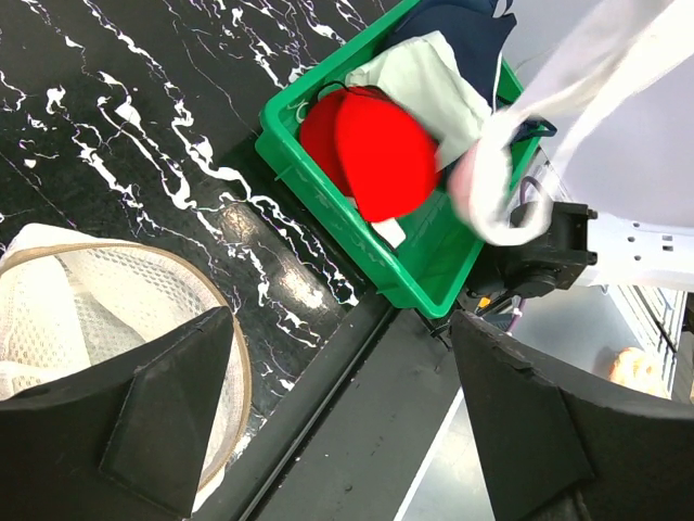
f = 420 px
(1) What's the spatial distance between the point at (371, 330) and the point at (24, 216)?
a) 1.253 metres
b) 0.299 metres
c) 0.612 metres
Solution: b
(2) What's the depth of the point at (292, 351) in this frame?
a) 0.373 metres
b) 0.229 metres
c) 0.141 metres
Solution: a
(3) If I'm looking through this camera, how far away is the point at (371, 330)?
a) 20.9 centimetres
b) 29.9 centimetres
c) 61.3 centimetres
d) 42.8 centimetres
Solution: d
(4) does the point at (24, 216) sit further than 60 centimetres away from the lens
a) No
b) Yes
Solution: a
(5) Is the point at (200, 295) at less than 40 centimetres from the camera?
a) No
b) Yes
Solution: b
